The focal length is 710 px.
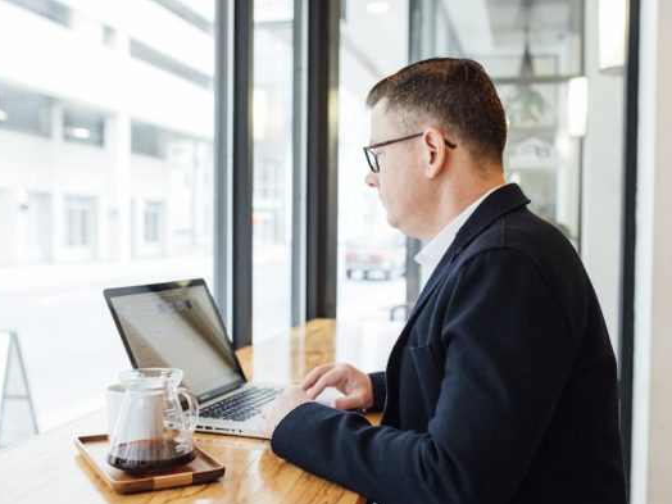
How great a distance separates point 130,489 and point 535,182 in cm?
305

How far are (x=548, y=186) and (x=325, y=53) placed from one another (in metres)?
1.39

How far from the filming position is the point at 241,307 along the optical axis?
93.8 inches

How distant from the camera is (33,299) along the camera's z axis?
4.92 ft

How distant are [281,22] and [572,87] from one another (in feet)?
4.92

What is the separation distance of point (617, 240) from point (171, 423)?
6.97ft

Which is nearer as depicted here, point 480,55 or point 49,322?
point 49,322

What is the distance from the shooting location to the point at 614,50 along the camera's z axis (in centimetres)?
251

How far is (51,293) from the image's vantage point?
154cm

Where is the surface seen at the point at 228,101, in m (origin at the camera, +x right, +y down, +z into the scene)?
(-0.35, -0.49, 2.33)

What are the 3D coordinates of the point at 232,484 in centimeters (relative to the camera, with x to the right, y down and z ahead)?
(-16, 35, 107)

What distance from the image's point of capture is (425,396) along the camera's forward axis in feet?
3.44

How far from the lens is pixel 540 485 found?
100 cm

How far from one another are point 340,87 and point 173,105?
1.42 meters

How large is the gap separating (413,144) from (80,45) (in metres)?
0.86

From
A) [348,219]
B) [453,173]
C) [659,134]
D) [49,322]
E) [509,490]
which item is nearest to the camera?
[509,490]

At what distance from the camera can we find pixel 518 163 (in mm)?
3637

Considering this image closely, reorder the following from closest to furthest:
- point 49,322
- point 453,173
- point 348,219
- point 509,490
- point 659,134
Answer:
point 509,490
point 453,173
point 49,322
point 659,134
point 348,219

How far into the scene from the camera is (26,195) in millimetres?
1461

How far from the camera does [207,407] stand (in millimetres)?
1450

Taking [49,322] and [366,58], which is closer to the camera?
[49,322]

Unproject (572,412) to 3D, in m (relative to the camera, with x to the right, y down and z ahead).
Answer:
(0.34, 0.23, 1.01)

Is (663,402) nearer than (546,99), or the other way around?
(663,402)
